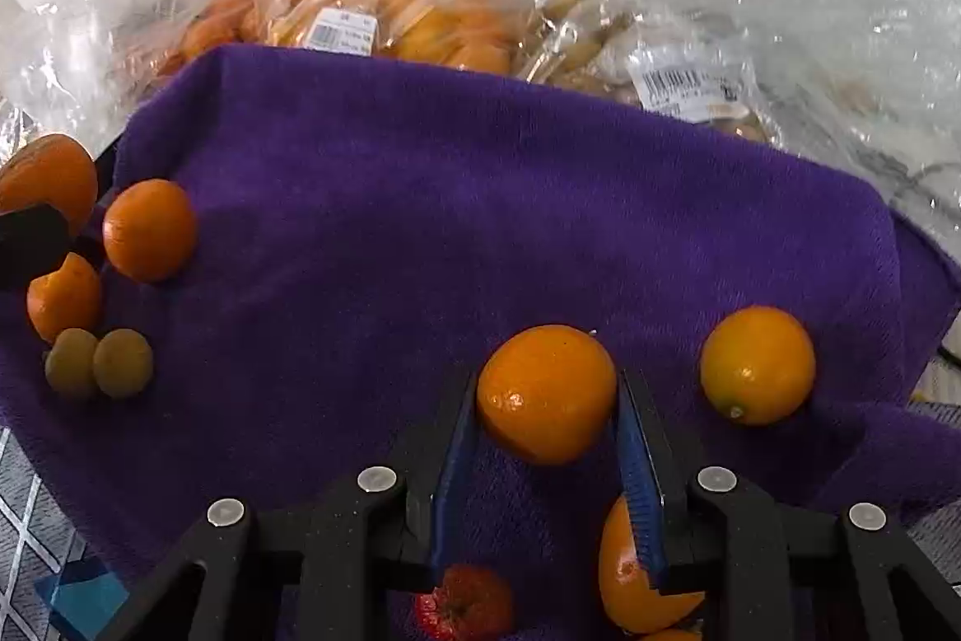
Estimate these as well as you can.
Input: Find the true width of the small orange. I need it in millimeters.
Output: Around 30 millimetres.
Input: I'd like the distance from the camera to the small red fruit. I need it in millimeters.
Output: Around 93 millimetres.
